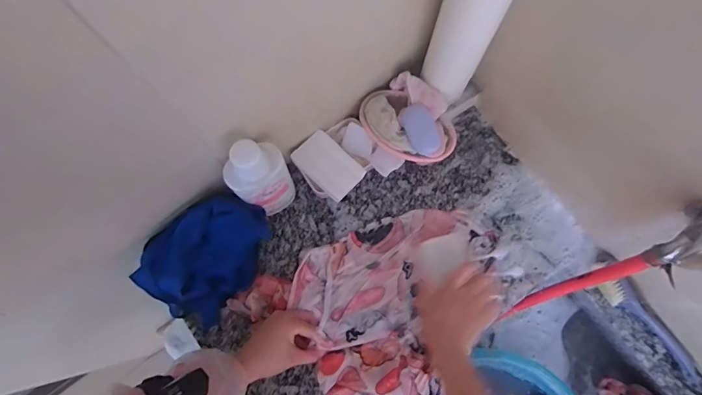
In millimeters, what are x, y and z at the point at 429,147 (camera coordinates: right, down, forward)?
(119, -76, 640)

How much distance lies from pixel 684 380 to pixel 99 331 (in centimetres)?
119.0

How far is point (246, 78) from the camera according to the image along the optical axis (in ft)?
1.56

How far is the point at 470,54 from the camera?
0.56m

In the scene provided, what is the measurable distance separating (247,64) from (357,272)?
360mm

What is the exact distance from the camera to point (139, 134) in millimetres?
431

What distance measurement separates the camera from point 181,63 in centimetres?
40.5

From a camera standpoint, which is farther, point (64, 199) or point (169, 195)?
point (169, 195)

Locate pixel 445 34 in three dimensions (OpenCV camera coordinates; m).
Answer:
(0.123, -0.213, 0.550)

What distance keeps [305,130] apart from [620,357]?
695mm

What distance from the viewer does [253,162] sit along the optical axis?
0.50 metres

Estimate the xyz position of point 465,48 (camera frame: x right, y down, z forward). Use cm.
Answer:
(14.9, -19.5, 55.3)

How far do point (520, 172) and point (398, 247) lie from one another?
24.8cm

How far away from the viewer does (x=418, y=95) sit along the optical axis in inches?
25.28

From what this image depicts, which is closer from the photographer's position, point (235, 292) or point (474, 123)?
point (235, 292)

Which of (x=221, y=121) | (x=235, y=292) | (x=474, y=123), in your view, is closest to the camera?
(x=221, y=121)

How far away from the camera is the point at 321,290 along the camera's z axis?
658 mm

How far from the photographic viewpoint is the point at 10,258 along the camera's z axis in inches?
16.78

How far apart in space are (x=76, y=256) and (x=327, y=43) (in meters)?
0.39

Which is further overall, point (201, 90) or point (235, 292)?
point (235, 292)

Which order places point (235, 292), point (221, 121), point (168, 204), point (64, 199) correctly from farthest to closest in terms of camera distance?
point (235, 292), point (168, 204), point (221, 121), point (64, 199)

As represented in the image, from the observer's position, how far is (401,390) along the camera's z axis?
2.045 feet

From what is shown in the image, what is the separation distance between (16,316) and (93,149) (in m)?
0.30
